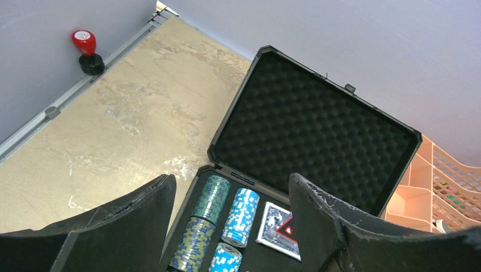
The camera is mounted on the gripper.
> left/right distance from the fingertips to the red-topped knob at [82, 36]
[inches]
left 10.7 inches
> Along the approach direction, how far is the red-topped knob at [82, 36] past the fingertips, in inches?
13.1 inches
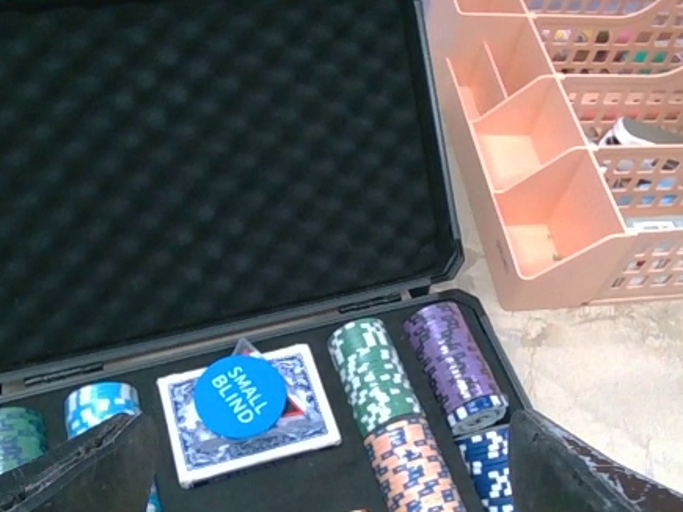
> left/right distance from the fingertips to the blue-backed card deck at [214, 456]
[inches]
left 2.9 inches
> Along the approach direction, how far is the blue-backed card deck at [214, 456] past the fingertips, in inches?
4.2 inches
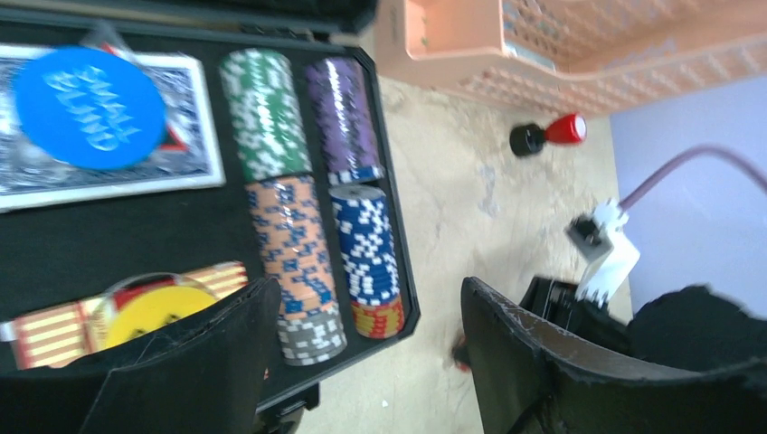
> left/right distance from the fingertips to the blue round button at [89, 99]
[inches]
left 4.4 inches
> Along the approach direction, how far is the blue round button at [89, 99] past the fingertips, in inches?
2.3 inches
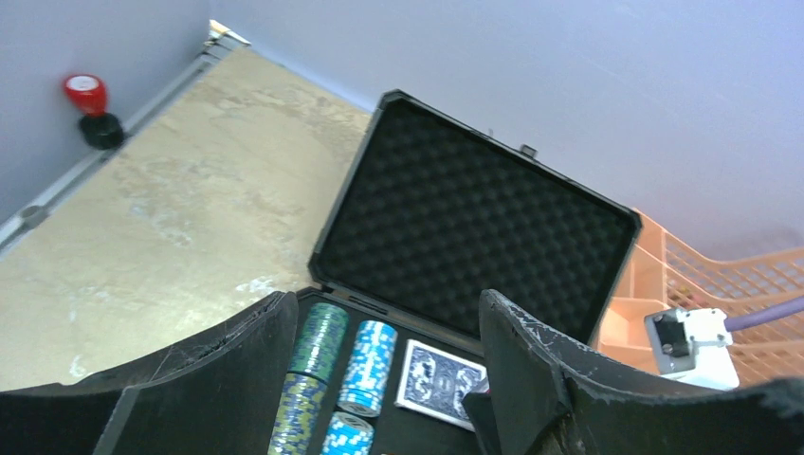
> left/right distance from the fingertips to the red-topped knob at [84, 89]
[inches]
left 12.7 inches
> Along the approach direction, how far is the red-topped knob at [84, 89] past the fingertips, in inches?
11.9 inches
